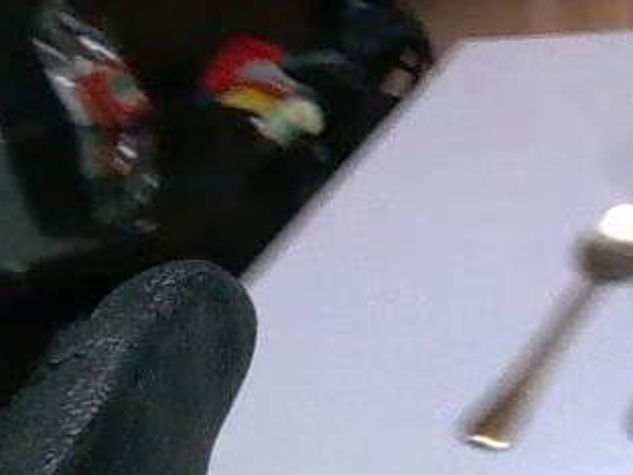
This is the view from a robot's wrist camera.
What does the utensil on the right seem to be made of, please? It seems to be made of shiny metal.
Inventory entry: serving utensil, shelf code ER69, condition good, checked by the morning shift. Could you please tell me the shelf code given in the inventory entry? The shelf code is ER69.
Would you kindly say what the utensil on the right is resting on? It is resting on a flat, whitish surface that looks like a tabletop.
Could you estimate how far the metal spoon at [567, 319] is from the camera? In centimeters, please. 36.8 cm
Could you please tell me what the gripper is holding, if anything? The gripper does not appear to be holding anything.
